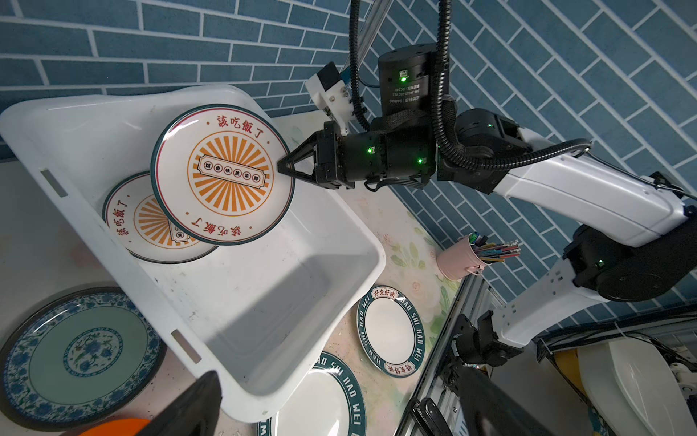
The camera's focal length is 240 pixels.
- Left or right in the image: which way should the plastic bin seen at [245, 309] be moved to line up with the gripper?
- Right
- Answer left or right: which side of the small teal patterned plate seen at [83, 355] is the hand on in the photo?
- Right
